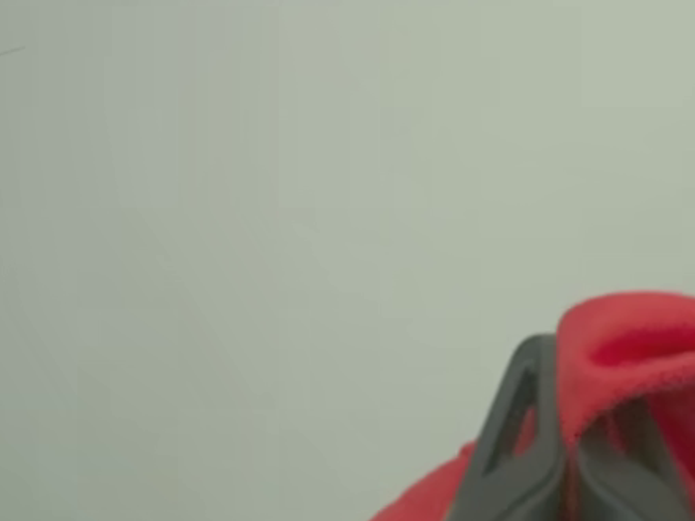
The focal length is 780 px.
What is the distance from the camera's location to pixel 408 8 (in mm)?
706

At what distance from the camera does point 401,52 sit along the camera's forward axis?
712 mm

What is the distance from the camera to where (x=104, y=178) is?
28.29 inches

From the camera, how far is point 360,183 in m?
0.726

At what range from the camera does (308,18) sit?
27.73 inches

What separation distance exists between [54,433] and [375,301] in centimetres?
28.5

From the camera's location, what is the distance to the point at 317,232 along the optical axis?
2.395ft

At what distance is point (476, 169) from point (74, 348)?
37.5 centimetres

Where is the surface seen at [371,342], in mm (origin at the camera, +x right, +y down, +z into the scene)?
(24, 77, 741)

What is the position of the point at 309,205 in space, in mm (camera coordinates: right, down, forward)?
(-30, -48, 728)

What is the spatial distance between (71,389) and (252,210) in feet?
0.691

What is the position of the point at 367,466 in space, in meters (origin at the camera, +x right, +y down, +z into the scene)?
(0.021, 0.195, 0.752)

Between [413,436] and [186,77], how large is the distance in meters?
0.378

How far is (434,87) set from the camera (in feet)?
2.356

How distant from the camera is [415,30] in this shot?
710 mm

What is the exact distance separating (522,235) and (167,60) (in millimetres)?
342

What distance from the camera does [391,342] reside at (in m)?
0.743

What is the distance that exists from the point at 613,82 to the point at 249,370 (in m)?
0.435
